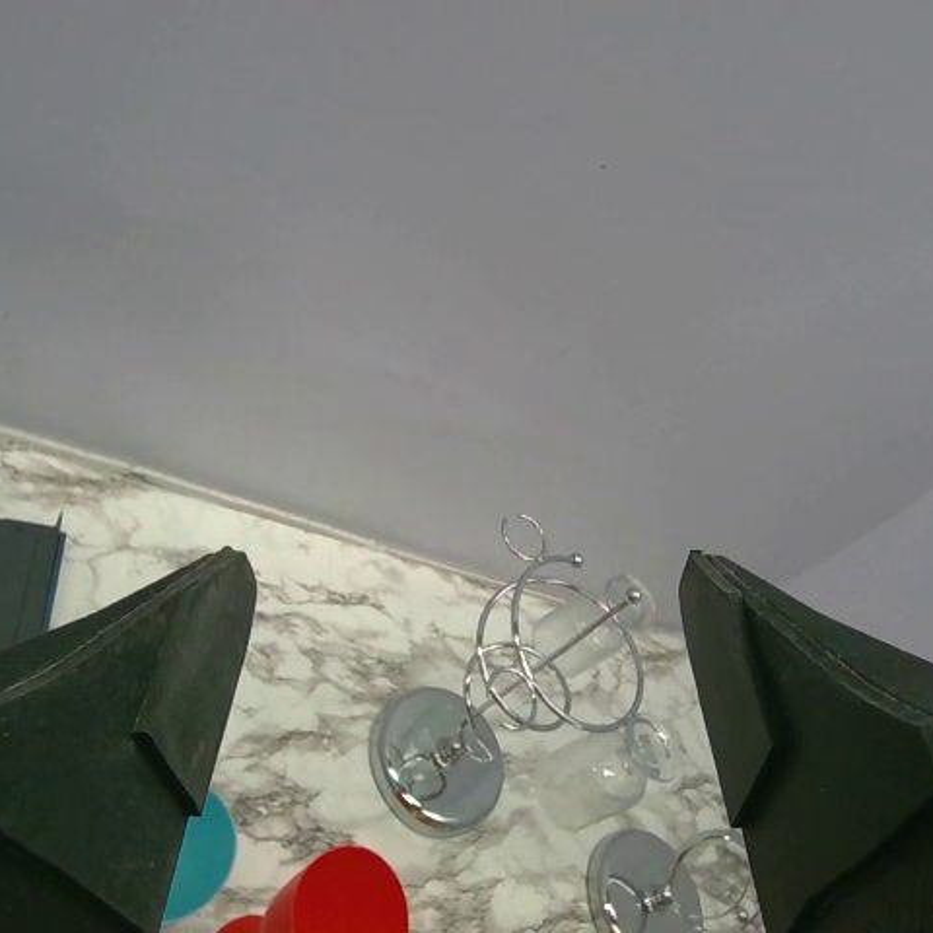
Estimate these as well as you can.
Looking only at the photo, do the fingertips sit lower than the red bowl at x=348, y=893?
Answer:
No.
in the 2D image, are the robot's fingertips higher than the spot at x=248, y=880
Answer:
Yes.
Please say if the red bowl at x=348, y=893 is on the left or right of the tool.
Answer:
Left, no doubt.
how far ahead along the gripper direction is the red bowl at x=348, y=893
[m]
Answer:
Something like 0.024 m.
